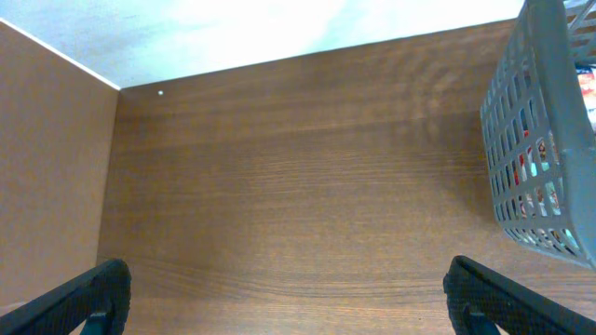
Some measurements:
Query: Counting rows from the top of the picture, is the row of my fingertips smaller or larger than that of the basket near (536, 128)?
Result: Larger.
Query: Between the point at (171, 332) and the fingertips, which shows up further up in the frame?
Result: The fingertips.
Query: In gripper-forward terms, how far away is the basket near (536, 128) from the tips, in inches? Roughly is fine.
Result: 5 in.
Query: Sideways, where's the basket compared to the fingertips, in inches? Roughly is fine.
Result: 7 in to the right.
